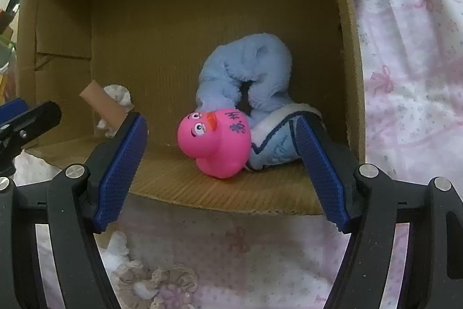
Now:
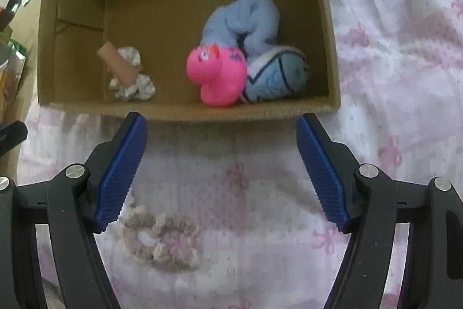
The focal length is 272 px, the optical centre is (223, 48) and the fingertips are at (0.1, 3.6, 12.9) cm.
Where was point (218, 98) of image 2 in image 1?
[216, 171]
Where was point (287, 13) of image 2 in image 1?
[300, 56]
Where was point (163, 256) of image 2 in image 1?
out of view
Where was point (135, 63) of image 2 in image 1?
[125, 103]
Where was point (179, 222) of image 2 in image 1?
[176, 277]
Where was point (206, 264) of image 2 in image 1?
out of view
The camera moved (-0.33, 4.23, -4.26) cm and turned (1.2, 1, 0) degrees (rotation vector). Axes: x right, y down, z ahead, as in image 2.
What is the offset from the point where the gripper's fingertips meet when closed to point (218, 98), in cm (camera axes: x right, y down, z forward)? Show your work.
In image 1: (216, 171)
Lens distortion: too large to triangulate
Depth by eye ≈ 19.6 cm
Right of the camera = (x − centre x) × depth ÷ focal length = (218 − 223) × 19.6 ÷ 272 = -0.4 cm
Down from the camera = (y − centre y) × depth ÷ focal length = (98 − 48) × 19.6 ÷ 272 = 3.6 cm
Offset = (right, down, depth) − fingertips = (-0.4, 3.6, 19.6) − (0.1, 3.6, 12.9) = (-0.5, 0.0, 6.7) cm
If I closed now, would that point be between the fingertips? no
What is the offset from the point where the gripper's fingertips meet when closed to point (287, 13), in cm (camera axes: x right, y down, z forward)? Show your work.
In image 1: (300, 56)
Lens distortion: small
Corrected for the turn = (300, 56) rotated by (-1.2, -1, 0) degrees = (295, 62)
Disparity in y = 62 − 13 = 49 px
Pixels from centre = 62 − 48 = 14 px
Depth = (focal length × move down − pixels from centre × move ahead) ÷ disparity = (272 × 4.23 − 14 × (-4.26)) ÷ 49 = (1150.56 − (-59.64)) ÷ 49 = 1210.2 ÷ 49 = 24.7 cm
Right of the camera ≈ 6.0 cm
Down from the camera ≈ -3.2 cm
Offset = (right, down, depth) − fingertips = (6.0, -3.2, 24.7) − (0.1, 3.6, 12.9) = (5.9, -6.8, 11.8) cm
If I closed now, would that point be between the fingertips? no
